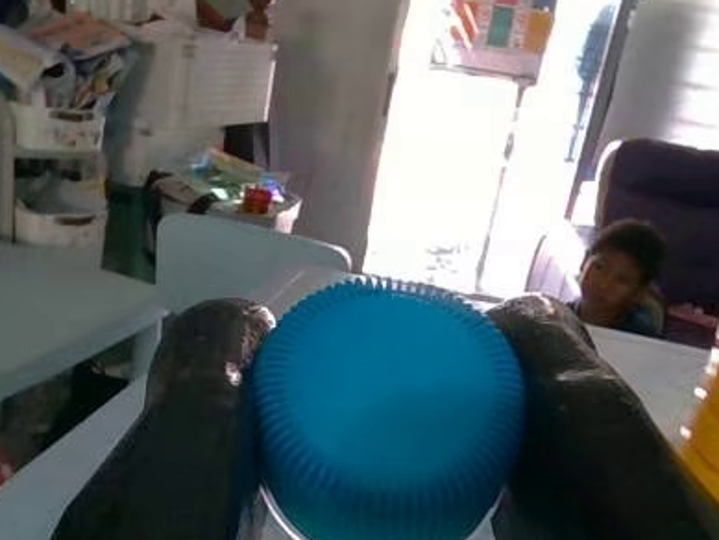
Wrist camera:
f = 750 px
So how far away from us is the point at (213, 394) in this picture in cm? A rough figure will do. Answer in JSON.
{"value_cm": 7}
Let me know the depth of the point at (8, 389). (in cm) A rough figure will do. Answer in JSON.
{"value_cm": 98}
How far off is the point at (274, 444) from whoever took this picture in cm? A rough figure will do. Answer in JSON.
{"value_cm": 7}
